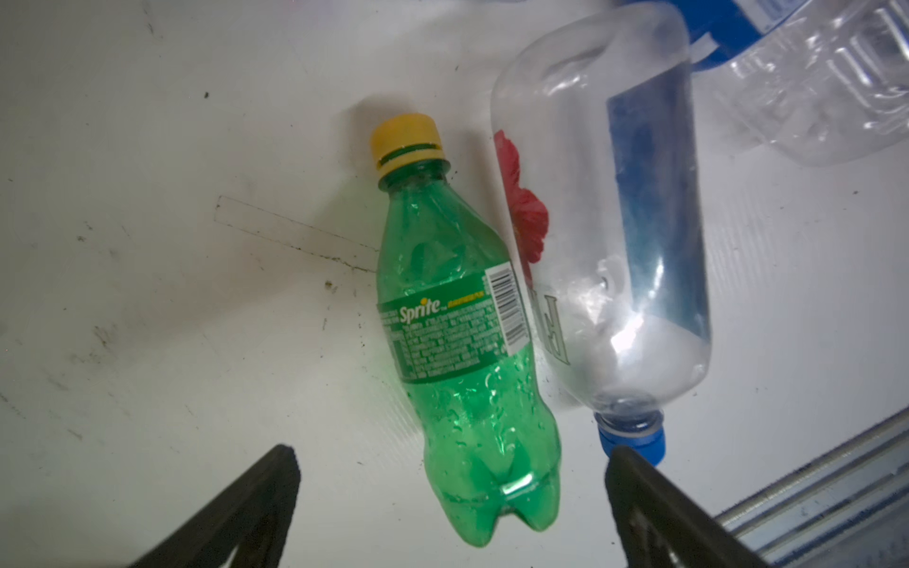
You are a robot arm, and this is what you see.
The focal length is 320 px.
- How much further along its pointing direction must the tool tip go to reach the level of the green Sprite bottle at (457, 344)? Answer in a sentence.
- Measured along the approach axis, the fingertips are short of the green Sprite bottle at (457, 344) by 30 mm.
